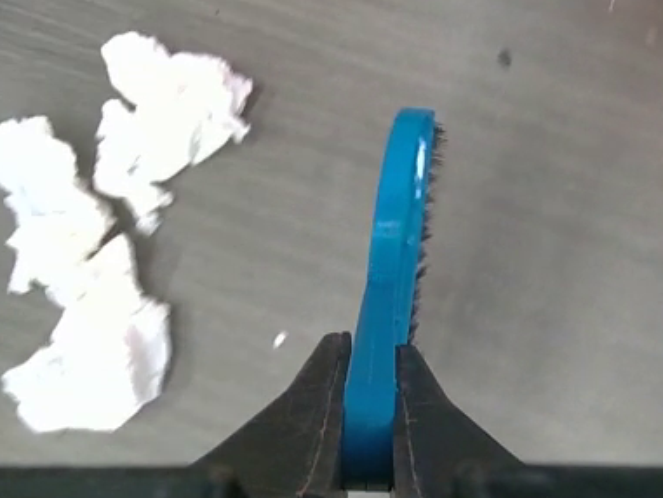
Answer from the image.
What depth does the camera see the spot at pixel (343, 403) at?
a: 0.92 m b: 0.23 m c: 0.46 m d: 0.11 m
d
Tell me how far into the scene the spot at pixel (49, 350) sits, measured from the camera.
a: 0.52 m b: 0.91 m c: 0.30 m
c
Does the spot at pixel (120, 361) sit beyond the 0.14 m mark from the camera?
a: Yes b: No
a
